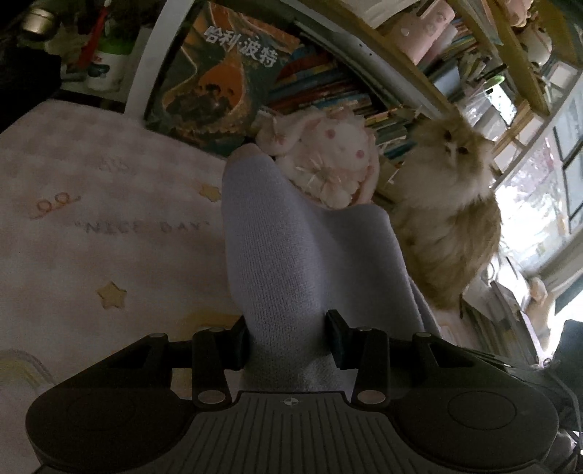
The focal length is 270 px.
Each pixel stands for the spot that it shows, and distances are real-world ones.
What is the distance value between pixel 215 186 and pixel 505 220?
5.563 feet

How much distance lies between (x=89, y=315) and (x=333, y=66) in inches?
22.20

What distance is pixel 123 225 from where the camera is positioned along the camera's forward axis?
0.766 feet

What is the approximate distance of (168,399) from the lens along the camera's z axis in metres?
0.06

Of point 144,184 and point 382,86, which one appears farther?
point 382,86

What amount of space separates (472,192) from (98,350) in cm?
57.8

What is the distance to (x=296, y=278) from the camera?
12.9 centimetres

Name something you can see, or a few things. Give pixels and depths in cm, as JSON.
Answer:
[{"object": "patterned mat", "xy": [91, 219], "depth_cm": 21.4}, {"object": "fluffy cat", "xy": [452, 204], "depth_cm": 44.4}, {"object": "pale lavender knit garment", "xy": [292, 263], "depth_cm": 13.2}]

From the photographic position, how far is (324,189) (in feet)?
1.55

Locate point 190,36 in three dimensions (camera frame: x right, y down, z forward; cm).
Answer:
(-15.4, -32.3, 29.4)

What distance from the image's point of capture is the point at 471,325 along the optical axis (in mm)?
546

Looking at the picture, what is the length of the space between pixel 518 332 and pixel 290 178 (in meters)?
0.59

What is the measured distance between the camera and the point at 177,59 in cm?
31.2

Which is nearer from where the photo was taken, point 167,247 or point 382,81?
point 167,247

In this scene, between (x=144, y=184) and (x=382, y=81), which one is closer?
(x=144, y=184)

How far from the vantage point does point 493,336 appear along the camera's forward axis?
496mm

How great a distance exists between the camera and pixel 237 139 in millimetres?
402

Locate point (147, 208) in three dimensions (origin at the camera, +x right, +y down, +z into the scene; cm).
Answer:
(-15.8, -4.7, 26.5)
